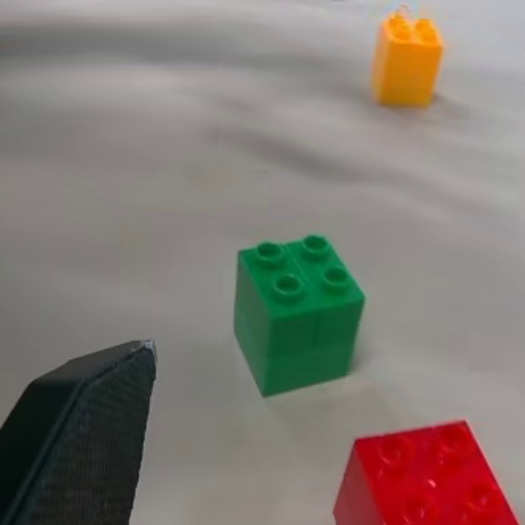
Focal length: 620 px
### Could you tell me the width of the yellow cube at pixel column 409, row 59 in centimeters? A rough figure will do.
4 cm or so.

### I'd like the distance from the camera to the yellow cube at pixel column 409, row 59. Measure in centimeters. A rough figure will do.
About 32 cm.

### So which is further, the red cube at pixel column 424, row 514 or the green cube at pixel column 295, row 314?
The green cube is the more distant one.

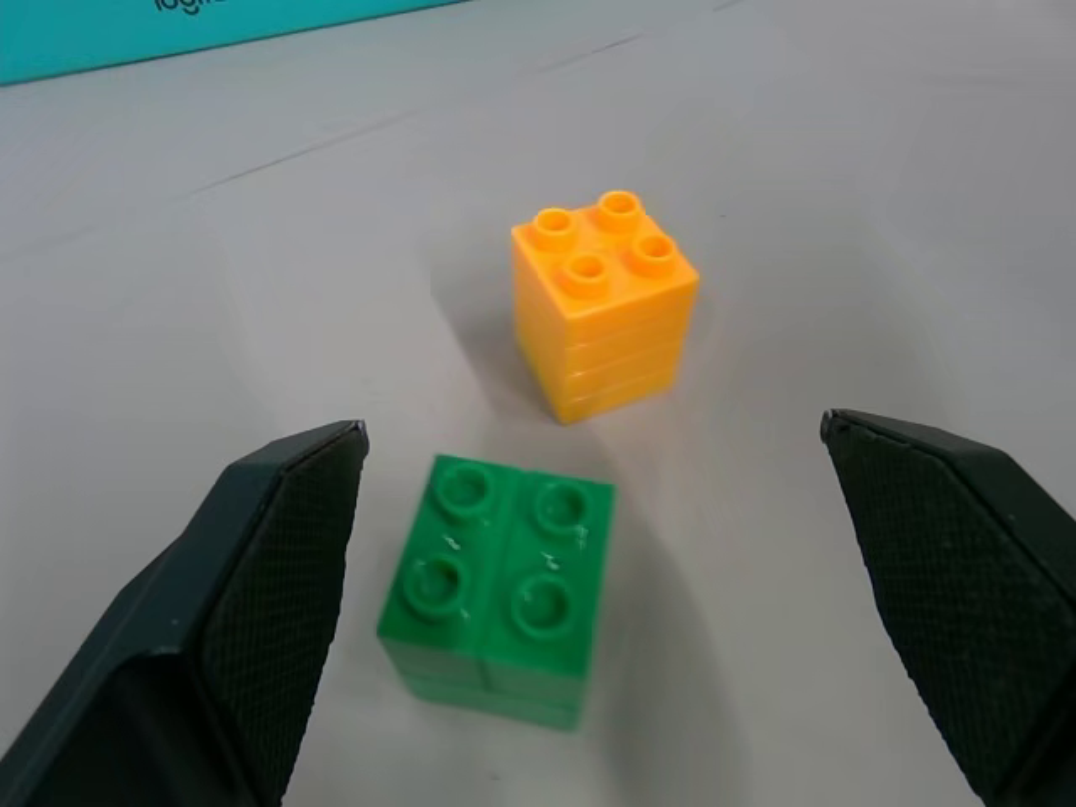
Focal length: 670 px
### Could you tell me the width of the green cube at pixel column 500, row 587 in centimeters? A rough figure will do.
3 cm or so.

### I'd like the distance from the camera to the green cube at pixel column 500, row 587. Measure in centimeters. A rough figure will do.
About 10 cm.

